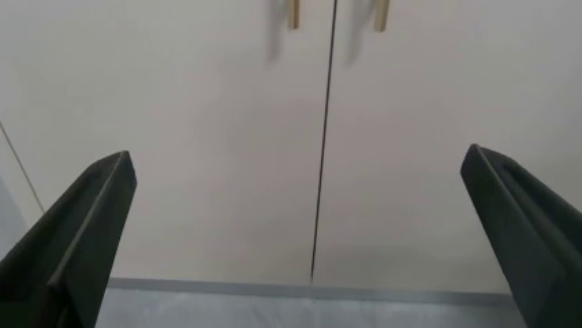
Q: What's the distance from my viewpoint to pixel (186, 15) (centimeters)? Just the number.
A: 40.0
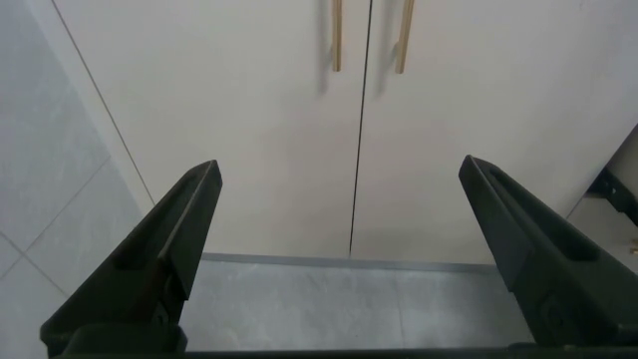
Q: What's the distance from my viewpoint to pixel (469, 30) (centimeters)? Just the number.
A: 35.5
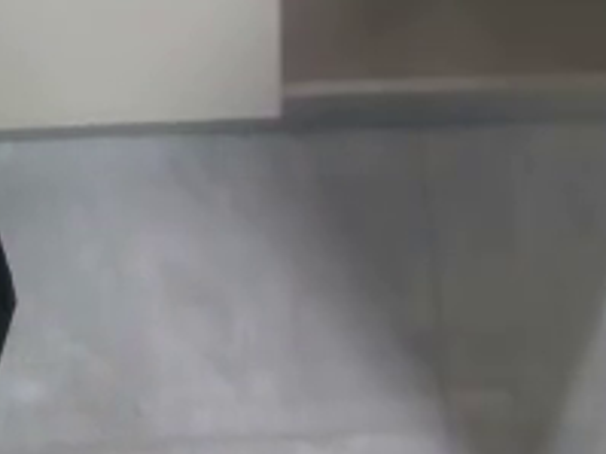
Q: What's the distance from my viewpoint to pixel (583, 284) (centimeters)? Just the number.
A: 75.4
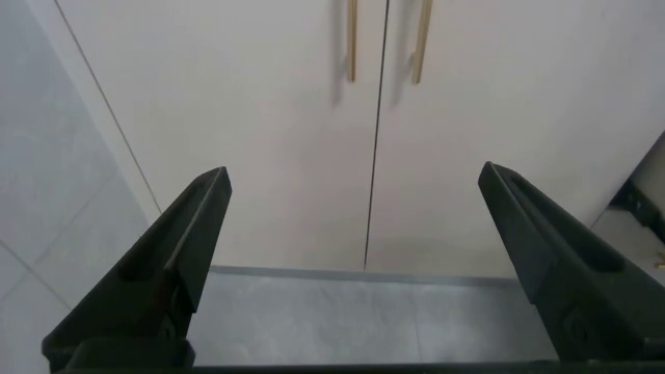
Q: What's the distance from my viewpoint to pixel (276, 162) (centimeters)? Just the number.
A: 50.0
